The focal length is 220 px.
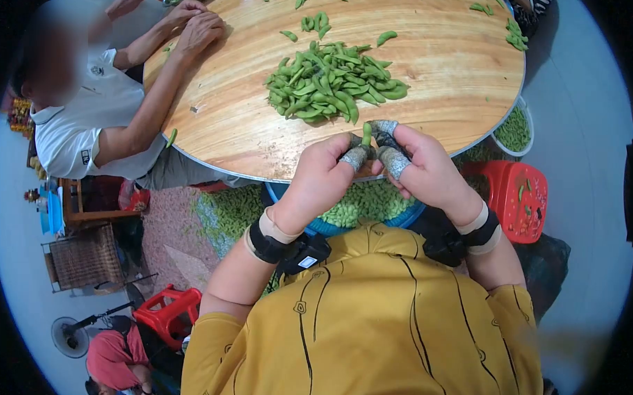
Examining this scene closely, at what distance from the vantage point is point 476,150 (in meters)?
0.843

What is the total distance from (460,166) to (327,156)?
0.948 m

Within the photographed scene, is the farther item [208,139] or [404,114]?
[208,139]

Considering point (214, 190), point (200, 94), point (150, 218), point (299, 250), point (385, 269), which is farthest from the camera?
point (150, 218)

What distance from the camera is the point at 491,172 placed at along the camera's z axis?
67.4 centimetres

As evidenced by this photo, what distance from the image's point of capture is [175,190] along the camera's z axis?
1284 millimetres

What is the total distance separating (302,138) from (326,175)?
0.135 m

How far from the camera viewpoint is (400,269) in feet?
0.752

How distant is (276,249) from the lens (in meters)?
0.243

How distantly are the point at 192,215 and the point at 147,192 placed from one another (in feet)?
1.715

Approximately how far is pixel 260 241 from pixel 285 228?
0.038 m

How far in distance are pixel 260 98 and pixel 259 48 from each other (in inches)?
4.94

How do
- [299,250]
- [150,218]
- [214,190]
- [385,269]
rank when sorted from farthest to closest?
[150,218], [214,190], [299,250], [385,269]

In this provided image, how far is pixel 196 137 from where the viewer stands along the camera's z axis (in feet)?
1.207

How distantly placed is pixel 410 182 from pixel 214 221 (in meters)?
1.280

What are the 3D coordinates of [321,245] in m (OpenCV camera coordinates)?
(0.006, 0.060, 0.260)

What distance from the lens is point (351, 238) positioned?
13.44 inches

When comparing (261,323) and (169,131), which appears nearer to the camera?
(261,323)

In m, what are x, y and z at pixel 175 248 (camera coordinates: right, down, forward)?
(-1.024, 0.376, 1.282)

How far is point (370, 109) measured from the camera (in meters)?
0.313

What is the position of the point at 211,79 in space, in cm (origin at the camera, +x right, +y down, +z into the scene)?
(-22.0, -24.5, 35.8)

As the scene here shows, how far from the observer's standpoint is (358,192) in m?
0.510
